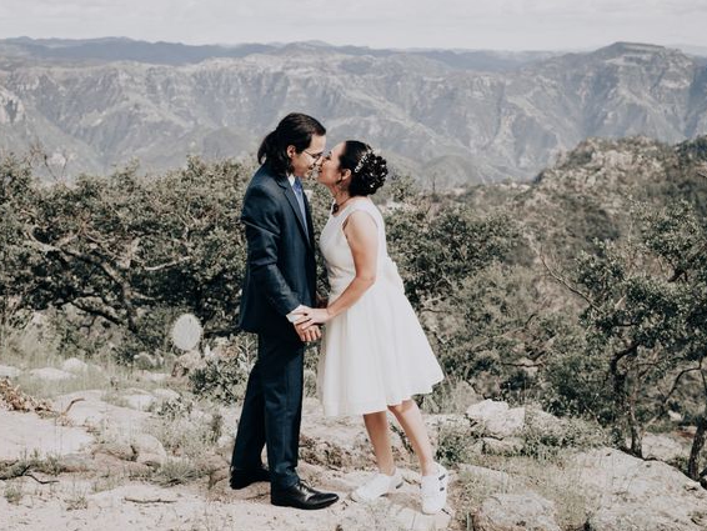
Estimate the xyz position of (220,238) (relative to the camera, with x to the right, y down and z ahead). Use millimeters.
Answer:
(-3787, -782, 18801)

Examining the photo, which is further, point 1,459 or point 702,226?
point 702,226

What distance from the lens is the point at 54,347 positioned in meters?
11.7

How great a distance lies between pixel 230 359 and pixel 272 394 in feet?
17.9

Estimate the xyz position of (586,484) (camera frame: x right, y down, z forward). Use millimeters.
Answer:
(2258, 2119, 6407)

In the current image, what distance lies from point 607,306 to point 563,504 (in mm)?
9320

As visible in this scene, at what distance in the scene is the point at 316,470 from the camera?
598cm

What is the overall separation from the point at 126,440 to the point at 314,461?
1.78 m

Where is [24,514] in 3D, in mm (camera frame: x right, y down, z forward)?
(-2394, 1808, 4757)

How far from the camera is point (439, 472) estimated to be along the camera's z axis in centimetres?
526

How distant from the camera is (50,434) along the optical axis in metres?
6.27

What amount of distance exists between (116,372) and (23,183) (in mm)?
12285

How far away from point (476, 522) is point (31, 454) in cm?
383

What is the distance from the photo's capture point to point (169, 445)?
648cm

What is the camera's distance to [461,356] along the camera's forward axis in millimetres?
22168

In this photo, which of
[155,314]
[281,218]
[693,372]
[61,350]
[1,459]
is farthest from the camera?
[693,372]

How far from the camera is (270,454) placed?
16.4ft

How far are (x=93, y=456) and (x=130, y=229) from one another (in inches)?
608

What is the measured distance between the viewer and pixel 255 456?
17.5 feet

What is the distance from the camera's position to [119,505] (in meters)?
4.96

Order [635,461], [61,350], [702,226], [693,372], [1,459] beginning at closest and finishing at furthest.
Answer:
[1,459]
[635,461]
[61,350]
[702,226]
[693,372]

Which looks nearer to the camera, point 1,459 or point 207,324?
point 1,459
